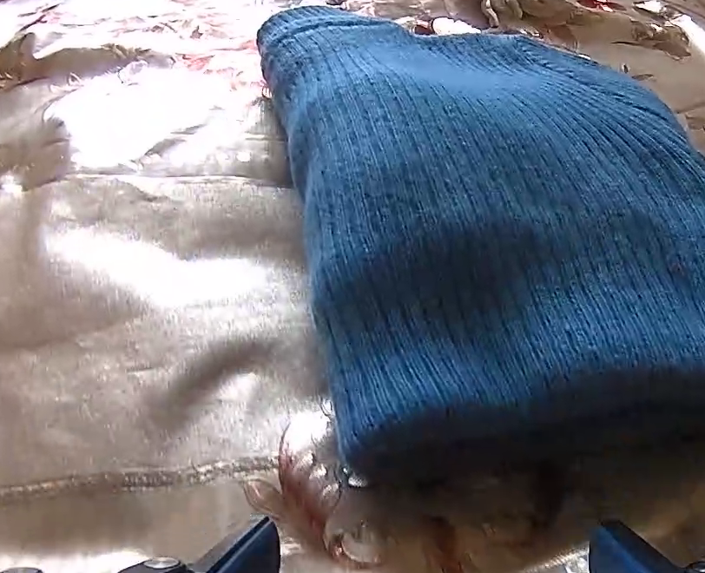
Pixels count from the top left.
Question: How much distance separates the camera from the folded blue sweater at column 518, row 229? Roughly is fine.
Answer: 20 centimeters

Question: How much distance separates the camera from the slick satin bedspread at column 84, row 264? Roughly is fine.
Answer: 24 centimeters

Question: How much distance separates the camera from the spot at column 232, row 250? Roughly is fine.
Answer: 25 centimeters

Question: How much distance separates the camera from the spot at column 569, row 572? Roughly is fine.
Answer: 15 centimeters

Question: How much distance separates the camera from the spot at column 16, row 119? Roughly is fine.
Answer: 32 centimeters

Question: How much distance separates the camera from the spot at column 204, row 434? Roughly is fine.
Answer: 19 centimeters

